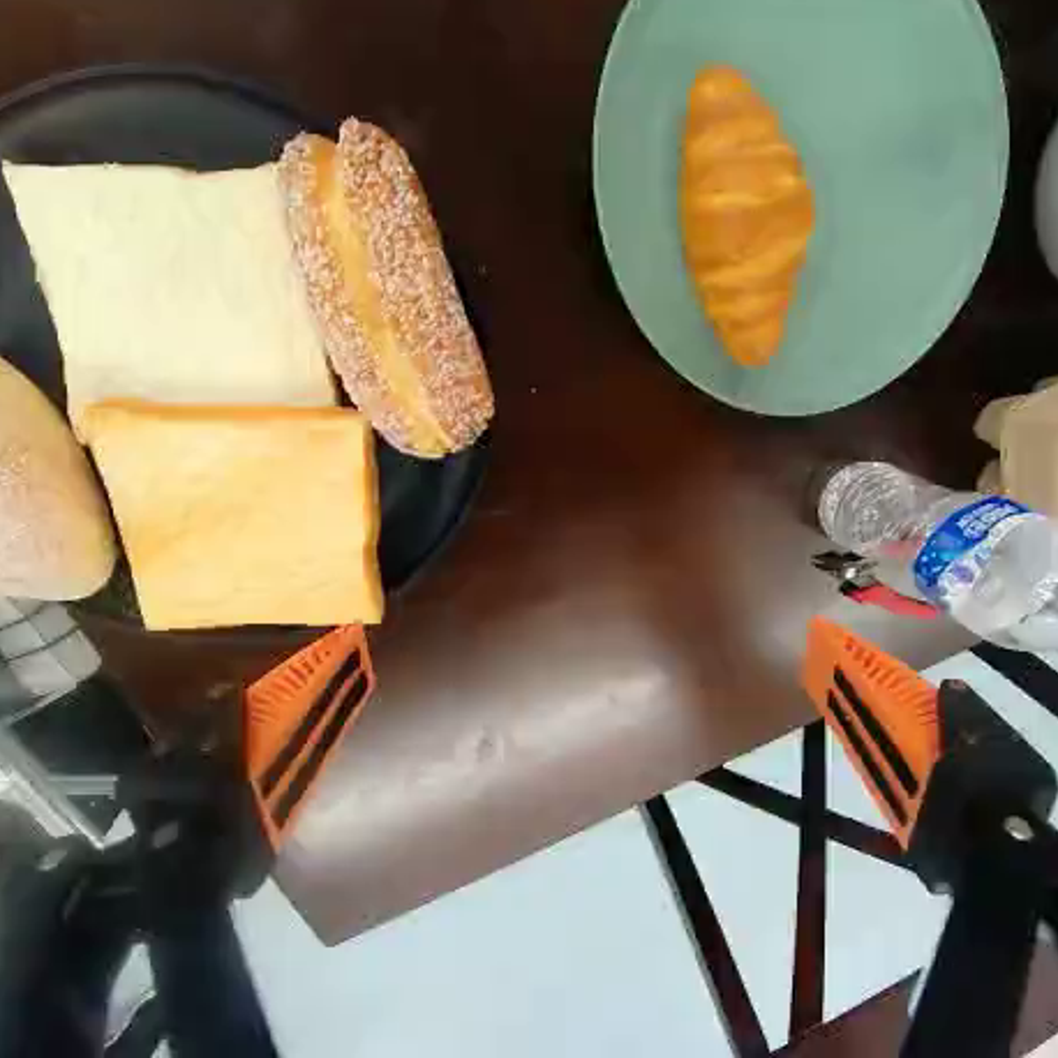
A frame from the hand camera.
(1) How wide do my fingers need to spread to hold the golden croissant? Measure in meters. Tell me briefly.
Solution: That'd be about 0.065 m.
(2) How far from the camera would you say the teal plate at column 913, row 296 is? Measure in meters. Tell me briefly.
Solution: I'd say 0.338 m.
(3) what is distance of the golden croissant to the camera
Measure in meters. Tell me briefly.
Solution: The depth is 0.266 m.
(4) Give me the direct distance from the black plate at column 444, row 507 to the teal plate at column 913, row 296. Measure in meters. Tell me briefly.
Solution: Around 0.308 m, point to point.
